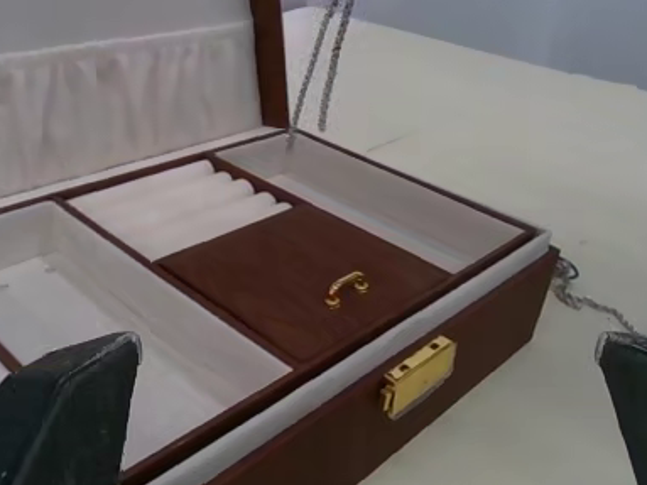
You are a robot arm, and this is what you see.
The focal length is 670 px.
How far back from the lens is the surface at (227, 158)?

35.4 cm

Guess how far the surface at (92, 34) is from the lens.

32.1 cm

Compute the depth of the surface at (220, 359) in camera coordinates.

21.8 cm

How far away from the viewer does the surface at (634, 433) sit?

9.0 cm

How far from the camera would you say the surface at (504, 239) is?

30.2 cm

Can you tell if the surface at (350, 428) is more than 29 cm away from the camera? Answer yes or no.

No

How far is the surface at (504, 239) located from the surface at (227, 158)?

14.8 cm

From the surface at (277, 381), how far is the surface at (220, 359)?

3.4 cm

